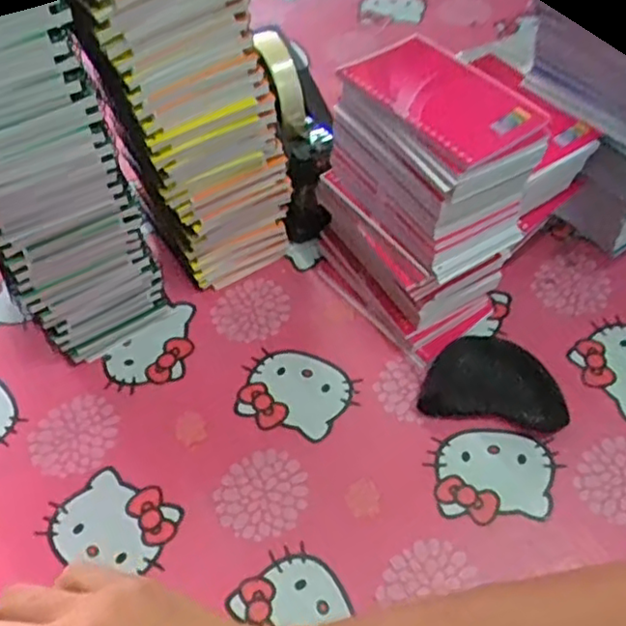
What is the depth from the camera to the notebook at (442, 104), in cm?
46.5
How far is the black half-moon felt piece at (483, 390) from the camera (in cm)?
50.8
